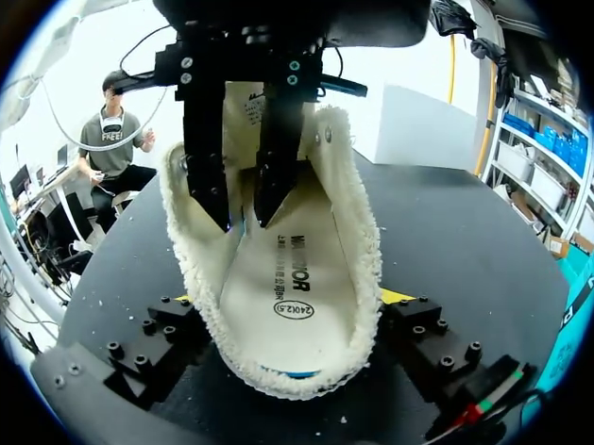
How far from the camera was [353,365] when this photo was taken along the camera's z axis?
2.21 inches

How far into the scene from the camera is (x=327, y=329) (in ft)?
0.246

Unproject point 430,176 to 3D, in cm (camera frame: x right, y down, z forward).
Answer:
(23.0, -7.8, 28.0)

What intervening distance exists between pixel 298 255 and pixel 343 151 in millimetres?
66

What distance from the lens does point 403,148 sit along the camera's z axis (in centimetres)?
29.5

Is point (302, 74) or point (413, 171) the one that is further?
point (413, 171)

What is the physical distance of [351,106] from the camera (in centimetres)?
34.0

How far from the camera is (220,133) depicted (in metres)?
0.088

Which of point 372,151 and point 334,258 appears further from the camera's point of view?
point 372,151

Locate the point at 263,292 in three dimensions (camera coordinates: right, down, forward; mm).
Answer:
(-17, 35, 95)

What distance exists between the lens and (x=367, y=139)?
311mm

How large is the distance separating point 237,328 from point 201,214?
7.2cm

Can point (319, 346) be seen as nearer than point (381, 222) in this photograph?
Yes

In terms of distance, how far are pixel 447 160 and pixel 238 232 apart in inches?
16.84

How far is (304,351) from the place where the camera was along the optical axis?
66mm

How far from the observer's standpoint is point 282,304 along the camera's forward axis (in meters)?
0.089

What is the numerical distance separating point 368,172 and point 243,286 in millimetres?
253

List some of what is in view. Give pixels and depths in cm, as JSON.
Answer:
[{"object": "insole", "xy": [287, 288], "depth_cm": 9.9}]
